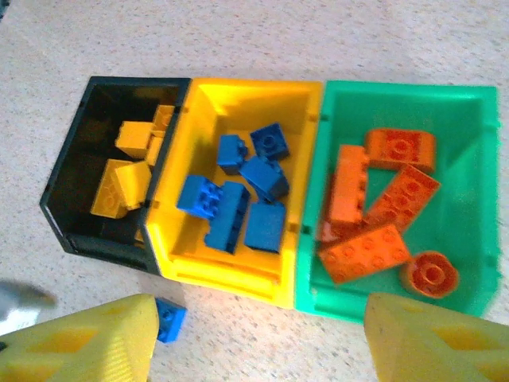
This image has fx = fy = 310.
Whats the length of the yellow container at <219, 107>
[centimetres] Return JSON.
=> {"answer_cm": 18.0}
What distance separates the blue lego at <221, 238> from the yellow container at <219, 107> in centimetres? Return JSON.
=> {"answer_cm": 12.8}
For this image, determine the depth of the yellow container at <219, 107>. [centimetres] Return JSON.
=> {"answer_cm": 30.6}
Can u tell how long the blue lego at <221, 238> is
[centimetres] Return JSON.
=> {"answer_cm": 6.3}
